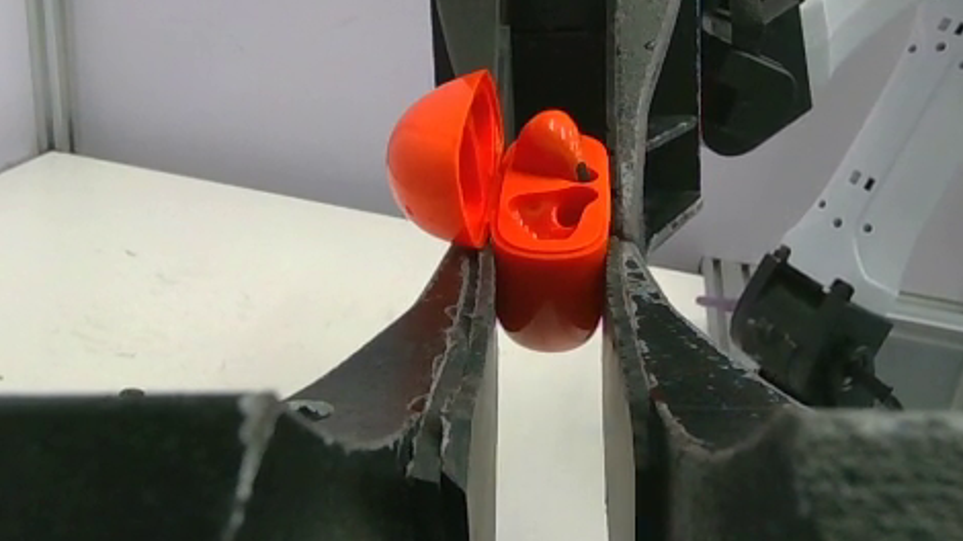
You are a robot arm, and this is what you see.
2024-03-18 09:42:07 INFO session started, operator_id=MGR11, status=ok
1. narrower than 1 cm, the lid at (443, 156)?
no
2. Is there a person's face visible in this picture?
No
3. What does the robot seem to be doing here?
Handling an earbud case
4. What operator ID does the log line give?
MGR11
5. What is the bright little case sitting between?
Dark gripper fingers
